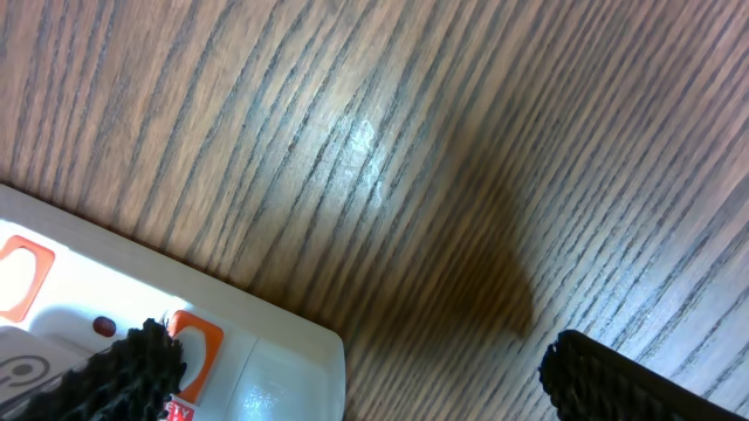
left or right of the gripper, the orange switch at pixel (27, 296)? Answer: Left
